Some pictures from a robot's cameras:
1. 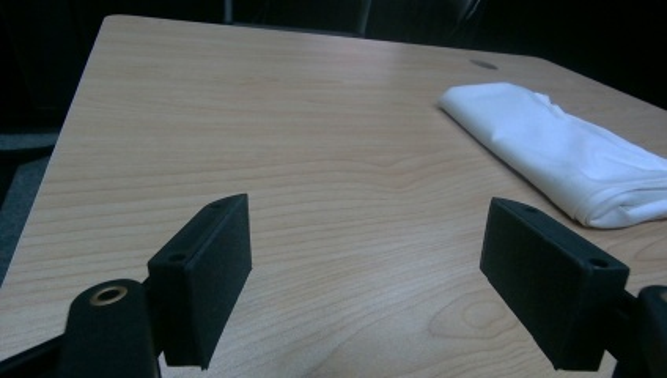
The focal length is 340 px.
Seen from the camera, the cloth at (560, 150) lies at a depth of eleven inches.
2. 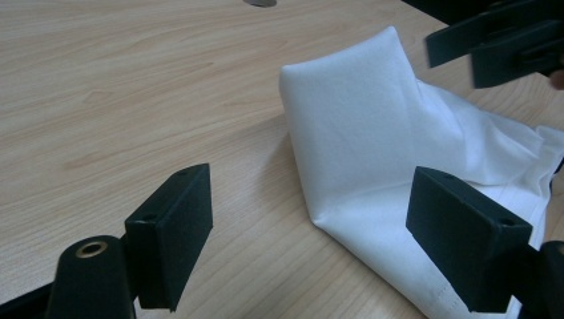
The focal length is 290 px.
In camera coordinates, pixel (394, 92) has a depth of six inches.
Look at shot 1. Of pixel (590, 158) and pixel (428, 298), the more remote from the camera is pixel (590, 158).
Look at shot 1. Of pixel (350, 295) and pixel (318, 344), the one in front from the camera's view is pixel (318, 344).
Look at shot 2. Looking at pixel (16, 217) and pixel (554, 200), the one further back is pixel (554, 200).
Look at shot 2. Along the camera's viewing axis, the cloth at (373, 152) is seven inches out.
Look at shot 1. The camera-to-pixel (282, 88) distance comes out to thirteen inches.
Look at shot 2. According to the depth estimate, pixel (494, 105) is thirteen inches from the camera.
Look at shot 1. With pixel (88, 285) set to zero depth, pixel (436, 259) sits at two inches.
